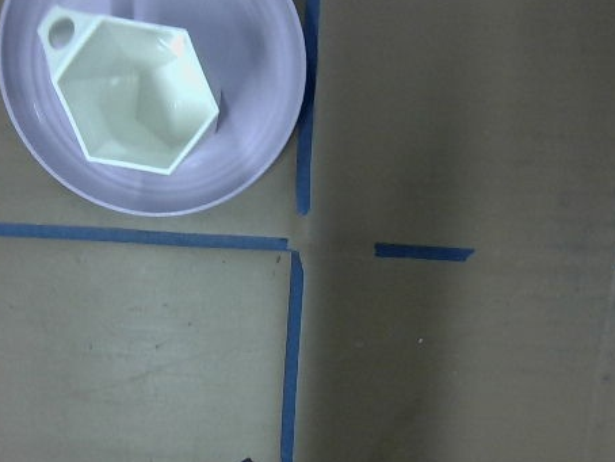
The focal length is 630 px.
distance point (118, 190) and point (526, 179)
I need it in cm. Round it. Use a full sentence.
The straight-line distance between point (118, 190) and point (526, 179) is 29 cm.

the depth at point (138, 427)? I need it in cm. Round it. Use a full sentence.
As far as I can tell, point (138, 427) is 49 cm from the camera.

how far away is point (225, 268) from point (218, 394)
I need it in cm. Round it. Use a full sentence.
Taking depth into account, point (218, 394) and point (225, 268) are 10 cm apart.

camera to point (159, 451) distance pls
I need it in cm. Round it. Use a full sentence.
Measured from the camera, point (159, 451) is 49 cm away.

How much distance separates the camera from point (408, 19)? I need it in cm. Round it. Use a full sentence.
The distance between the camera and point (408, 19) comes out to 43 cm.

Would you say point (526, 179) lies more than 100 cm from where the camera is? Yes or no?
no

